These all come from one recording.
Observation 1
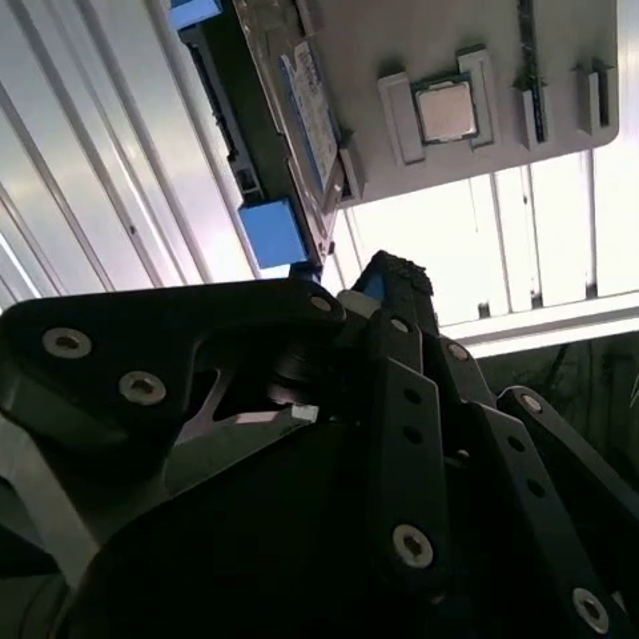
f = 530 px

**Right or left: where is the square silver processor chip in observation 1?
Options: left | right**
right

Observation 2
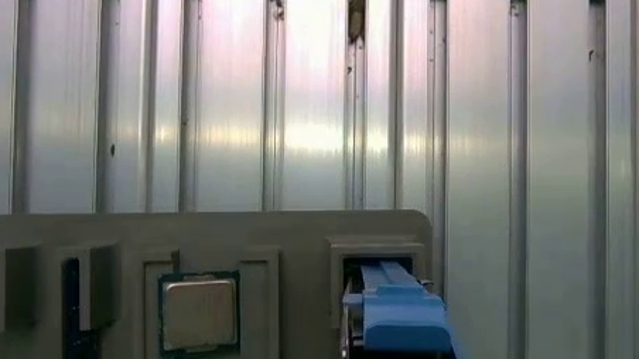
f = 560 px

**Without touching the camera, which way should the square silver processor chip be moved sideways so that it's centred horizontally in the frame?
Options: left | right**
right

